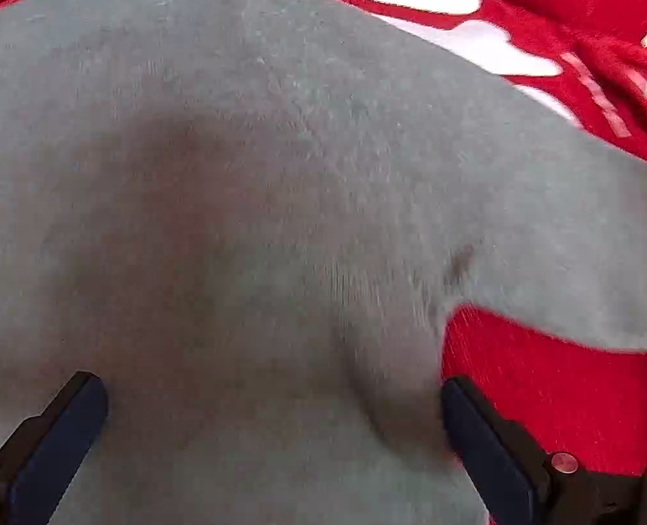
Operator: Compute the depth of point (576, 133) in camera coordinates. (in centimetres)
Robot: 19.7 cm
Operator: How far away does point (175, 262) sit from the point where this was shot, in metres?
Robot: 0.120 m
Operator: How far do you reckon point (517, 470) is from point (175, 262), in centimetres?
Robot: 11.2 cm
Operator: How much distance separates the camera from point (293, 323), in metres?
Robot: 0.120 m
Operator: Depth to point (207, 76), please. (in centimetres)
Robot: 14.8 cm
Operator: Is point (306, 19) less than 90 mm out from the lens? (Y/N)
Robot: N
